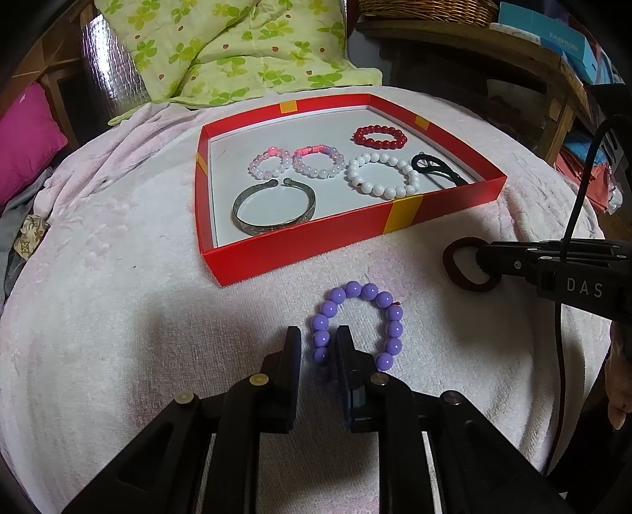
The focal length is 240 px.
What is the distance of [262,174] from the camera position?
0.203 m

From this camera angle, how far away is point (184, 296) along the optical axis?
0.483 feet

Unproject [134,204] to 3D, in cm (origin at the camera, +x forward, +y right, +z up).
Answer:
(22.3, -21.8, 8.1)

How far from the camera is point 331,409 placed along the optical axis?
0.339 ft

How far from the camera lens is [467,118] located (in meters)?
0.370

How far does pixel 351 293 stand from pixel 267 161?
0.168 metres

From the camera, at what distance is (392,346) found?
116 millimetres

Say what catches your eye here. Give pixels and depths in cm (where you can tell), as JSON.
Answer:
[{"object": "pink pillow", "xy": [27, 129]}, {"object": "red tray", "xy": [316, 245], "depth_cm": 14.6}]

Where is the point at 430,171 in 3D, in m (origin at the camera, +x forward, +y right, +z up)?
(0.203, 0.112, 0.097)

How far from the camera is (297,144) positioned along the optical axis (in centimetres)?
24.5

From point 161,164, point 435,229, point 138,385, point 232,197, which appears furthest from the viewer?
point 161,164

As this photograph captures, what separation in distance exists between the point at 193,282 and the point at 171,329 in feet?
0.122

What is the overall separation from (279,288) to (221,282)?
0.036 metres

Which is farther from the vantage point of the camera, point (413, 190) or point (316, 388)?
point (413, 190)

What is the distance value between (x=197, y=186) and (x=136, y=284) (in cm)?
9.2

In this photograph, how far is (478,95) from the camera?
0.530 metres

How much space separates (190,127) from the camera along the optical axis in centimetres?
40.2
